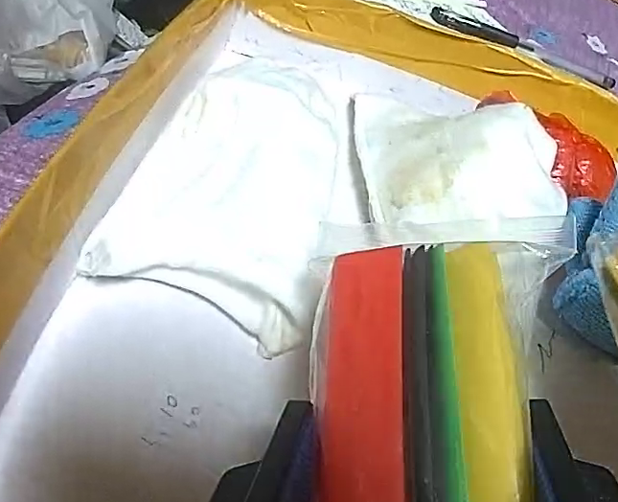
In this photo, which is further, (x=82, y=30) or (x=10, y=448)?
(x=82, y=30)

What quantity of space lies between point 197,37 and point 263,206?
0.08m

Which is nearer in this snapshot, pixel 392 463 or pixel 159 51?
pixel 392 463

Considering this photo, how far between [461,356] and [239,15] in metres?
0.20

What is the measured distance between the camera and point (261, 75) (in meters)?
0.21

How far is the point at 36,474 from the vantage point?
125mm

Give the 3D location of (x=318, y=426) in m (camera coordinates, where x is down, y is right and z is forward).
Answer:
(0.034, 0.001, 0.112)

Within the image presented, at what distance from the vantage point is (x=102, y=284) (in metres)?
0.17

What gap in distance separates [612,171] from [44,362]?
230 mm

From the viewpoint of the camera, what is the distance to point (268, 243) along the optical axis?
183mm

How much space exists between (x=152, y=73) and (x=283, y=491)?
0.15 m

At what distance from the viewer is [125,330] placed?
0.16 metres

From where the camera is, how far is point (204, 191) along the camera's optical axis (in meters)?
0.19

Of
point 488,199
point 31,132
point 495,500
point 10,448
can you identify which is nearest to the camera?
point 495,500

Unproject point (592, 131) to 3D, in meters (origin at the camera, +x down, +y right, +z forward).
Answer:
(-0.060, 0.138, 0.264)

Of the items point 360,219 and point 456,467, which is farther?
point 360,219

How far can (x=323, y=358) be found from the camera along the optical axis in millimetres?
124

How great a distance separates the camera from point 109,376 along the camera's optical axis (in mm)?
148

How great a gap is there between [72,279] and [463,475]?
12.1 cm

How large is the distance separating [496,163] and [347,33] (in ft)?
0.35

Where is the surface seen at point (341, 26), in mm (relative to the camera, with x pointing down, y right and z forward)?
(-103, 12, 259)

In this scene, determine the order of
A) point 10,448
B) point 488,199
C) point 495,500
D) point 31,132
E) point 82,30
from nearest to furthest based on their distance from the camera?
1. point 495,500
2. point 10,448
3. point 488,199
4. point 31,132
5. point 82,30

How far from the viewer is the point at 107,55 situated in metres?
0.88
